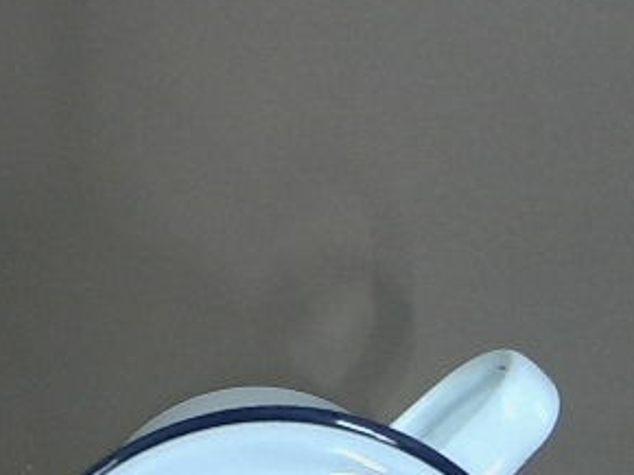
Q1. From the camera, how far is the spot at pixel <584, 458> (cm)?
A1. About 28.9 centimeters from the camera.

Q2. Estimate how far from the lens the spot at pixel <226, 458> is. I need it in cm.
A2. Roughly 17.5 centimeters from the viewpoint.

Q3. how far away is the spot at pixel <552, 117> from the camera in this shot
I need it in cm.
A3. Maybe 29.1 centimeters.

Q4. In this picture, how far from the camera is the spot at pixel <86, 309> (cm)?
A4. 27.8 centimeters, roughly.

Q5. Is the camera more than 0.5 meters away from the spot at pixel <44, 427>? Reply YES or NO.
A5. NO

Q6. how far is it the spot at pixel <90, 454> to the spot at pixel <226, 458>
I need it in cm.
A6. Looks like 11.4 centimeters.

